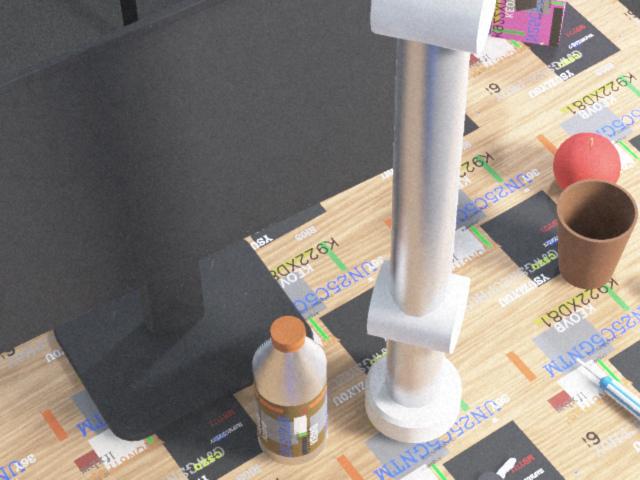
Question: Now find how far the monitor at (178, 187) is from the bottle at (290, 394). [cm] A rough figure will do.
Answer: ~21 cm

Question: Which of the bottle at (290, 394) and the cup at (596, 220) is at the front, depth-wise?
Answer: the bottle

Question: What depth does the camera see the spot at (291, 165) at, in cm? A rough figure will do.
Answer: ~150 cm

Question: camera to the monitor at (178, 187) distance pls
[cm] A rough figure will do.
Answer: ~143 cm

Question: how far away is the cup at (596, 220) from the spot at (493, 466)
[cm] A rough figure will do.
Answer: ~29 cm

